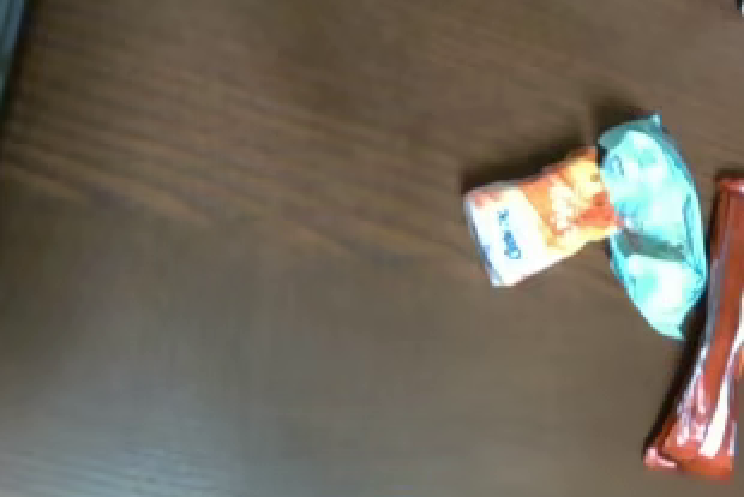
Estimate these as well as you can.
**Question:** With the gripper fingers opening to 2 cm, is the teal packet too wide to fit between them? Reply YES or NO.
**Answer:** YES

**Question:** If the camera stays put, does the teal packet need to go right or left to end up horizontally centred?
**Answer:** left

